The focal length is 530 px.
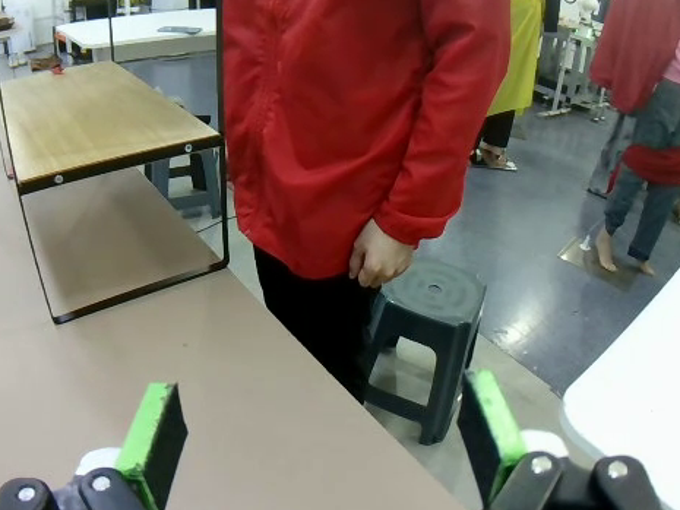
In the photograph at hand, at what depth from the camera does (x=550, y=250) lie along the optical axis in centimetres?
238.8

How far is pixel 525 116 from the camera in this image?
419.0 cm

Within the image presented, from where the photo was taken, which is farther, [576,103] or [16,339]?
[576,103]

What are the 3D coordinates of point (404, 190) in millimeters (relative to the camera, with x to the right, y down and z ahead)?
(83, -82, 671)

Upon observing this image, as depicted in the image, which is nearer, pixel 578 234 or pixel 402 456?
pixel 402 456

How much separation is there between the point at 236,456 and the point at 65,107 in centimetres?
45.4

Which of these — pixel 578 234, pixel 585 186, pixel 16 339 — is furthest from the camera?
pixel 585 186

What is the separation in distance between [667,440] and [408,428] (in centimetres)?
108.2

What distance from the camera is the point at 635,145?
2.048 m

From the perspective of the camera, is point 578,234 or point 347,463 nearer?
point 347,463

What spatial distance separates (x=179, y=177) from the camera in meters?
2.451

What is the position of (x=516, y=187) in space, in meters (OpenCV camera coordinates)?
(1.037, -0.385, 2.947)

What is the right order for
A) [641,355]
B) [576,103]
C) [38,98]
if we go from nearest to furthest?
[641,355] → [38,98] → [576,103]

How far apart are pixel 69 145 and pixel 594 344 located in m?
1.909

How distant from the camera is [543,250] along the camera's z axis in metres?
2.382

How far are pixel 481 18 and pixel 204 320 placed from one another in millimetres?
456

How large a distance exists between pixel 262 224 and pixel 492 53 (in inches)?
16.87

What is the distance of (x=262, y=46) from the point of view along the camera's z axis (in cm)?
70.5

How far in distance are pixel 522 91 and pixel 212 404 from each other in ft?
9.277

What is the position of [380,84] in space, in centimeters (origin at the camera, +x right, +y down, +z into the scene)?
(5.4, -21.6, 64.3)

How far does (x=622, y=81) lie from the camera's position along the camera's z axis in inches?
75.46

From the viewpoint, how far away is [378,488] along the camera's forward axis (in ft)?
1.232

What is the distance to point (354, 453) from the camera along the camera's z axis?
0.402 m
